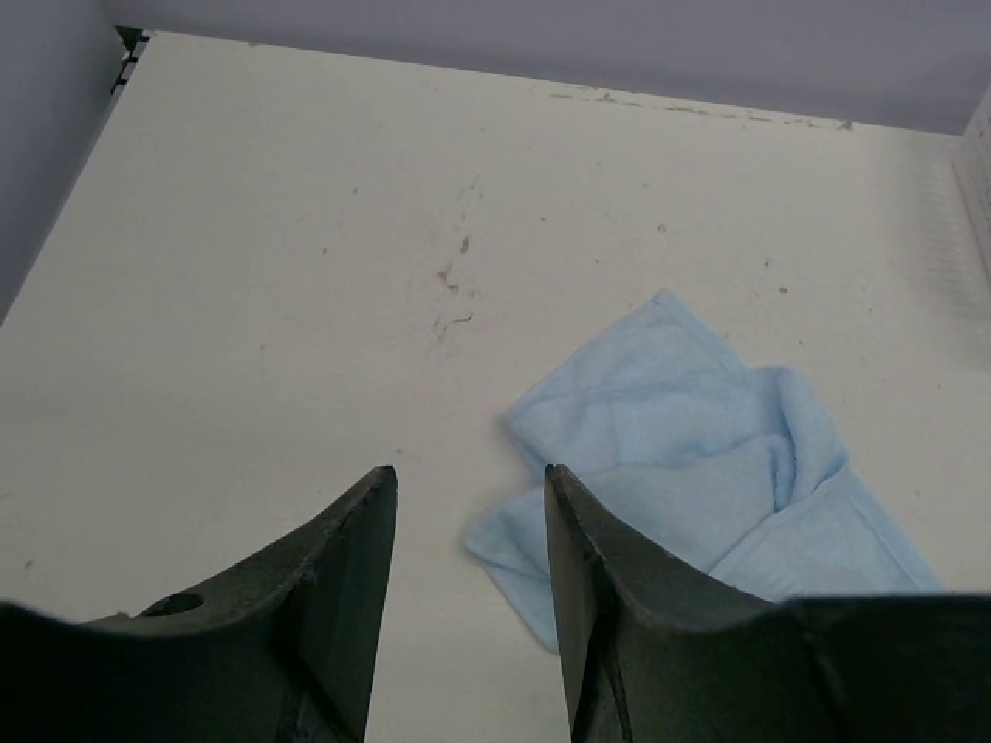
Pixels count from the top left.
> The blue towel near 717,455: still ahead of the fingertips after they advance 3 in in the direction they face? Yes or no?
yes
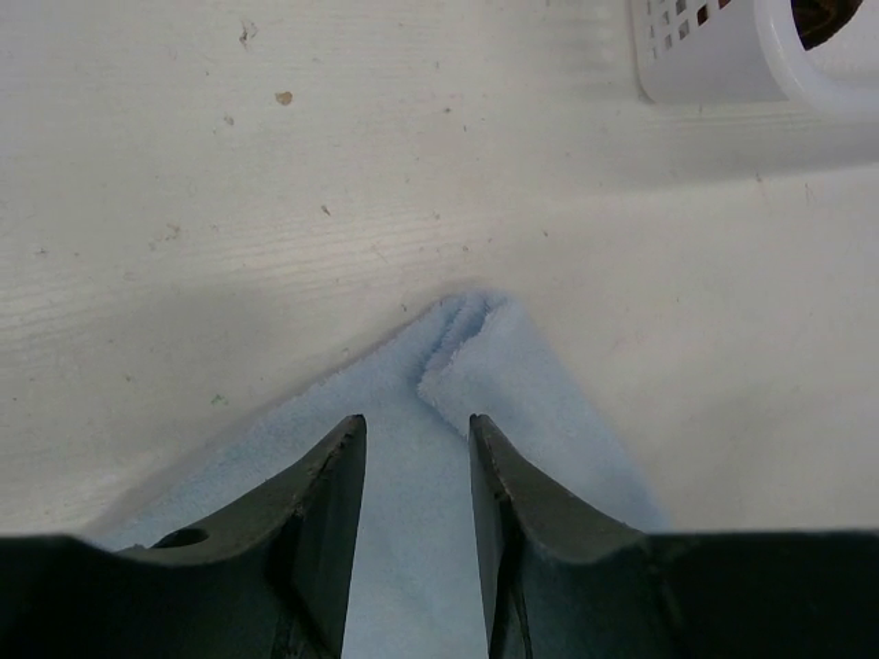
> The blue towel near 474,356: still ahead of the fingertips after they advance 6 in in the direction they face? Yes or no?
no
